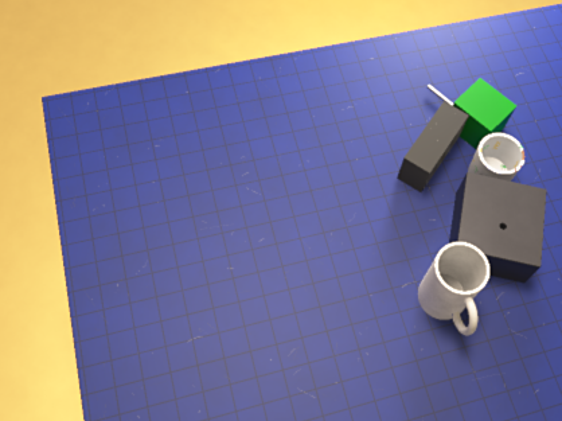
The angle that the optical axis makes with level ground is 65°.
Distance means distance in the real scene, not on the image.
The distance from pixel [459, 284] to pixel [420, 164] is 6.7 inches.
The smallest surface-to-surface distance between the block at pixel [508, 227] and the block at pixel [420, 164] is 1.6 inches.
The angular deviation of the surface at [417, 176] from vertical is 0°.
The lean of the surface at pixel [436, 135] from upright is 90°.
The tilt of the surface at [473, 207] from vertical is 90°.
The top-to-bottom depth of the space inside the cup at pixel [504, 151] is 2.3 inches.
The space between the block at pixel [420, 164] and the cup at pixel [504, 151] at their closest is 1.4 inches.
